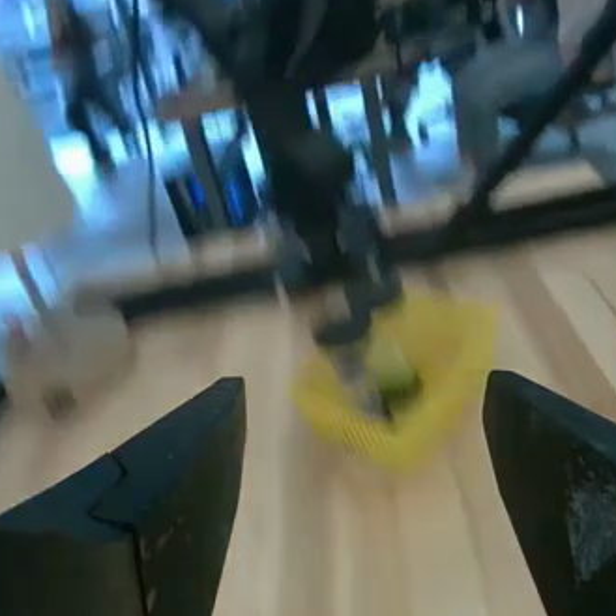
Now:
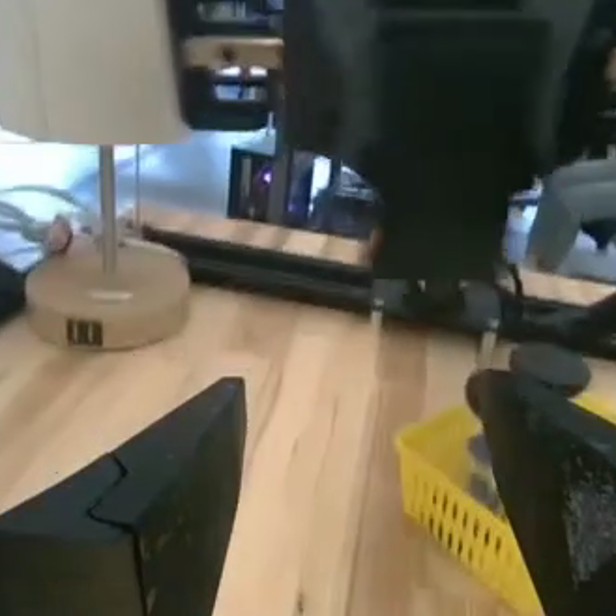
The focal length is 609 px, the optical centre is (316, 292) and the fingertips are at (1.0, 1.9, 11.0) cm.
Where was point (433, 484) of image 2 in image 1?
[335, 415]
